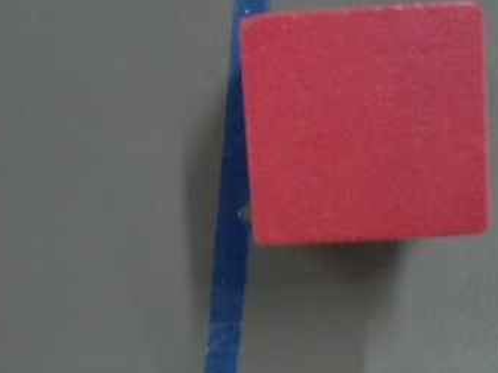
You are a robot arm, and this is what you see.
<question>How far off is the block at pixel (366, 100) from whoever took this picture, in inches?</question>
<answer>5.6 inches</answer>
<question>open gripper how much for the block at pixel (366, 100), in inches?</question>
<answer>2.0 inches</answer>
